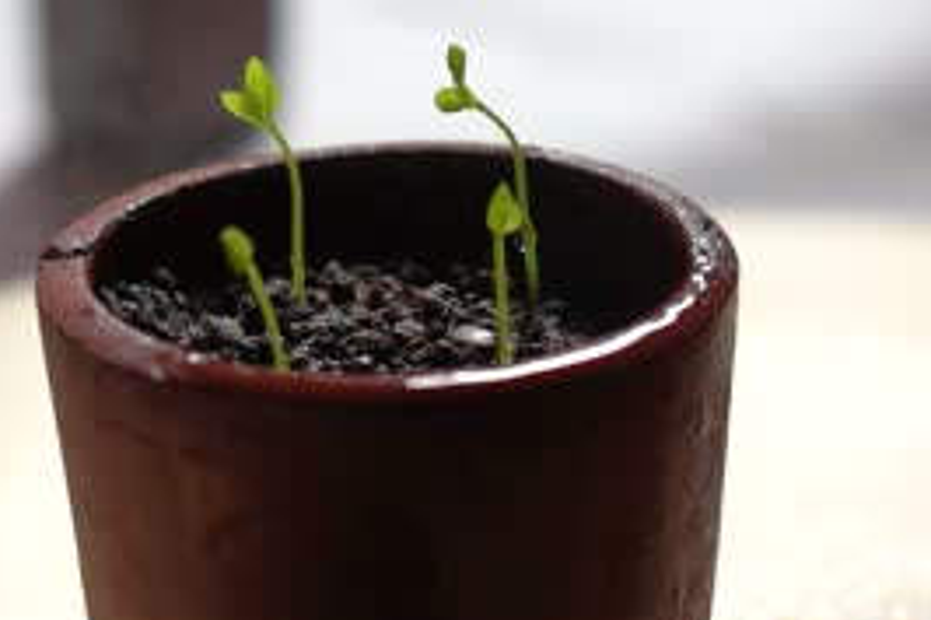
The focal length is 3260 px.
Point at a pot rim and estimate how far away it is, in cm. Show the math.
Position in the image: (211, 373)
Edge pixels: (36, 302), (736, 281)
Size in pixels = √((736 - 36)² + (302 - 281)²) = 700 px
Real size ≈ 6.3 cm
Depth = focal length · real size / size in pixels = 3260 · 6.3 / 700 = 29.3 cm
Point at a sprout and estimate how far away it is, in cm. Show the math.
Position in the image: (516, 155)
Edge pixels: (449, 47), (540, 299)
Size in pixels = √((540 - 449)² + (299 - 47)²) = 268 px
Real size ≈ 2.5 cm
Depth = focal length · real size / size in pixels = 3260 · 2.5 / 268 = 30.4 cm
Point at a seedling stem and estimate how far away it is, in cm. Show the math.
Position in the image: (264, 120)
Edge pixels: (250, 57), (302, 302)
Size in pixels = √((302 - 250)² + (302 - 57)²) = 250 px
Real size ≈ 2.4 cm
Depth = focal length · real size / size in pixels = 3260 · 2.4 / 250 = 31.3 cm
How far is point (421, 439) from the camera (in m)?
0.279
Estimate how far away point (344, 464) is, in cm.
27.9
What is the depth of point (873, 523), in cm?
39.7
